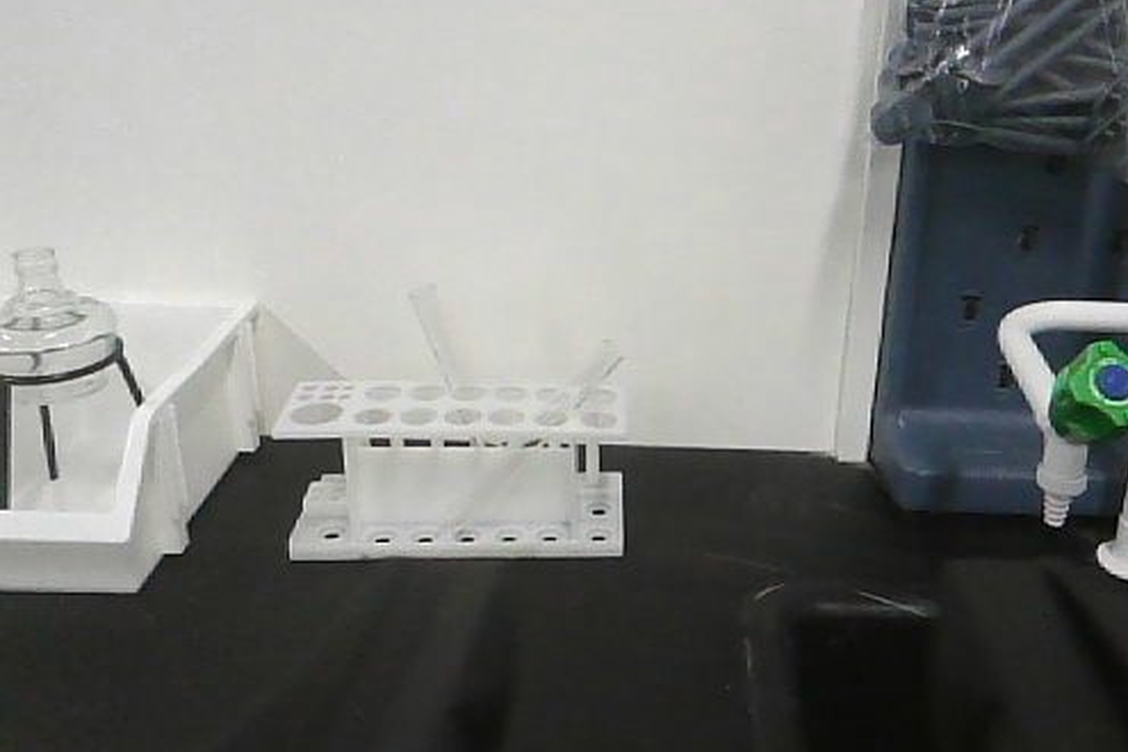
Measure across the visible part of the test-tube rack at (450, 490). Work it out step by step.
Physical span ≈ 11.4 cm
Edge pixels: (450, 388), (450, 557)
Apparent span = 557 − 388 = 169 px
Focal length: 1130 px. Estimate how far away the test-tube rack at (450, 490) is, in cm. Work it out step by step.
Distance from the camera = focal length × physical span ÷ apparent span = 1130 × 11.4 ÷ 169 = 76.2 cm
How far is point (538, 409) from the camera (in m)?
0.77
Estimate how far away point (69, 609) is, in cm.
69.4
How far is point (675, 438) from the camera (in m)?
0.91
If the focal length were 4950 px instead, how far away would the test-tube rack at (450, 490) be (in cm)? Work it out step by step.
Distance from the camera = focal length × physical span ÷ apparent span = 4950 × 11.4 ÷ 169 = 333.9 cm
